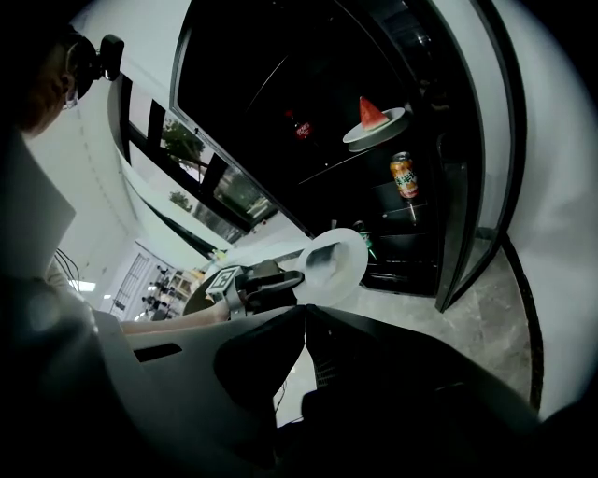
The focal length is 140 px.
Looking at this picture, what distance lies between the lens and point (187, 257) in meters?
2.335

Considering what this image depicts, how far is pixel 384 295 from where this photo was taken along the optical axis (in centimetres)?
64.1

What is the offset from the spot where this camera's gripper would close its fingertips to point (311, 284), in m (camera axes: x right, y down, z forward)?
(0.018, 0.027, 0.139)

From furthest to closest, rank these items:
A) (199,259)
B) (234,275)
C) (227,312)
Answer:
1. (199,259)
2. (234,275)
3. (227,312)

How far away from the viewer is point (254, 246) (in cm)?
140.8

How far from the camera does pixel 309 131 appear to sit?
1.123 ft

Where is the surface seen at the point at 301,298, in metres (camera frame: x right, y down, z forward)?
(-0.008, 0.106, 0.244)

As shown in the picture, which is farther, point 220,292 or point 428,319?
point 428,319

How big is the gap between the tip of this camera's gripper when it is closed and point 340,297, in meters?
0.115

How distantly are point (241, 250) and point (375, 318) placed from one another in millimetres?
1482

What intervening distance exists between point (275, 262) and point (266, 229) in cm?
59.1

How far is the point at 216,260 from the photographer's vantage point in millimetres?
2071

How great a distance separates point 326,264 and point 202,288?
0.902 meters

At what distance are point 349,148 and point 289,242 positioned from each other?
3.226 feet

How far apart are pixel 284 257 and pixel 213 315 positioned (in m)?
1.221

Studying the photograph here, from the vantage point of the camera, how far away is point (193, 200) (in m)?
1.145

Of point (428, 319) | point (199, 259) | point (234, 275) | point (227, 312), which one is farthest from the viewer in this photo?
point (199, 259)

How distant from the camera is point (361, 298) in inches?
28.28

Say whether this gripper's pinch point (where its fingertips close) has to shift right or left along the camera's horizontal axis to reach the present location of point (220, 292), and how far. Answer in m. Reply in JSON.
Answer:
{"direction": "left", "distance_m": 0.148}

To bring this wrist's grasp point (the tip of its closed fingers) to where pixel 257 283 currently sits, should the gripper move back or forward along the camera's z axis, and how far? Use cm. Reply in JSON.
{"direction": "forward", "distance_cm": 13.8}

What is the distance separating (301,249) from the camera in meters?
1.241

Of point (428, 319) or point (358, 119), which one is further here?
point (428, 319)

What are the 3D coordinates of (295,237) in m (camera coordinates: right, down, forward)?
(-0.078, -0.017, 1.123)

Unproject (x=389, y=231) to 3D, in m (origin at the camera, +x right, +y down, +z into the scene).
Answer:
(0.352, -0.033, 0.546)

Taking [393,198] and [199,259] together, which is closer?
[393,198]

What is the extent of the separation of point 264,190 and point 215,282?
23.8 cm

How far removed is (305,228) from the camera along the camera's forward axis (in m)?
0.408
